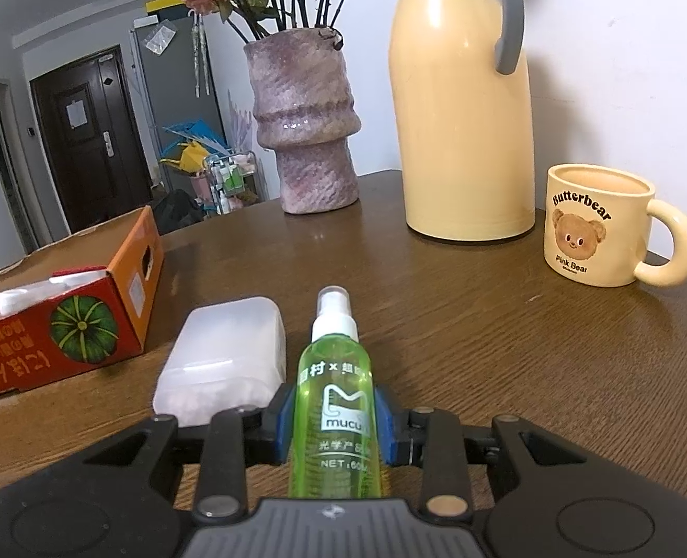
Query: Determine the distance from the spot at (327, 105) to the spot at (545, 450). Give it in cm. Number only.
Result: 44.8
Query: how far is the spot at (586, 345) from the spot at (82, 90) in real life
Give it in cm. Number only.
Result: 503.6
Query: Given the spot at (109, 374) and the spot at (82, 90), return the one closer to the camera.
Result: spot at (109, 374)
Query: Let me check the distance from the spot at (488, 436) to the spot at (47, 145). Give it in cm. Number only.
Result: 509.8
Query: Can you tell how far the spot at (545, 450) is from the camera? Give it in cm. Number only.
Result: 7.3
